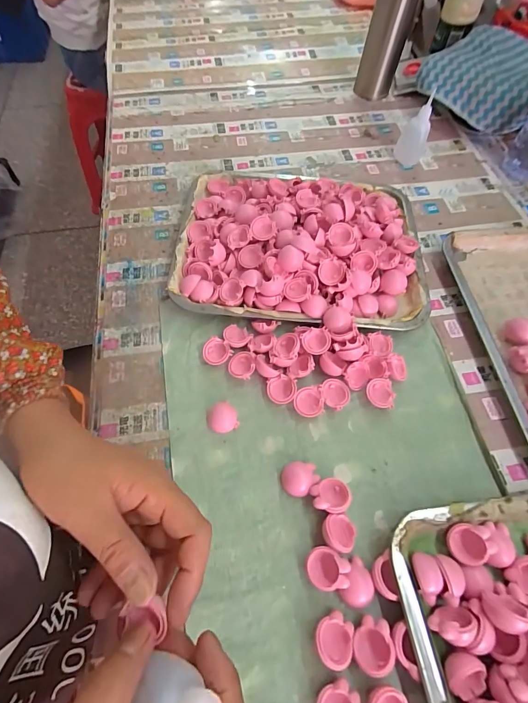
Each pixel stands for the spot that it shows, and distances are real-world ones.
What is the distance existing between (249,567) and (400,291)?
322 millimetres

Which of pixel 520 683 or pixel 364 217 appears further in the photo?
pixel 364 217

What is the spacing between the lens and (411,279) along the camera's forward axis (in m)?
0.44

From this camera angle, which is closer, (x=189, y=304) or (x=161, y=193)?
(x=189, y=304)

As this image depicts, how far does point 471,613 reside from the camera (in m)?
0.29

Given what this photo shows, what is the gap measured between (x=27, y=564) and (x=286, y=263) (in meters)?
0.33

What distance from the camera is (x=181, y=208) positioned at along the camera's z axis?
1.614 feet

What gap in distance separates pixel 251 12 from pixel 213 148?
51.5cm

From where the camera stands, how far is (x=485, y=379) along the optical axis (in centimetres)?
40.5

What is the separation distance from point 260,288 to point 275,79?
529 mm

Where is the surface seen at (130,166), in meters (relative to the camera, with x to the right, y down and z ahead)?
(-0.205, -0.285, 0.526)

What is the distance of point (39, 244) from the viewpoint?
4.617 feet

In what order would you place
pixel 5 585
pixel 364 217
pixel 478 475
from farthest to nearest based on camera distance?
pixel 364 217, pixel 478 475, pixel 5 585

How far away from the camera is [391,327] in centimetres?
40.1

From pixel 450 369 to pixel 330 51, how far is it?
70.7 cm

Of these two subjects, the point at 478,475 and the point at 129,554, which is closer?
the point at 129,554

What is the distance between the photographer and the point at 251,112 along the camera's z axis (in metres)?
0.61

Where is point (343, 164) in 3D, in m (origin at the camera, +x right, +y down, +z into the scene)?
(0.124, -0.296, 0.557)

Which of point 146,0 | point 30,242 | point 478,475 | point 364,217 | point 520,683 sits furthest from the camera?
point 30,242

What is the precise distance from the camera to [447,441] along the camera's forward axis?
0.37 m

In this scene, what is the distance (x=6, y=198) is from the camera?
1.37 meters

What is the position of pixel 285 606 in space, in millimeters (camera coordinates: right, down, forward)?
(16, 201, 300)

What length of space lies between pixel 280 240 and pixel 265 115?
35.1 cm
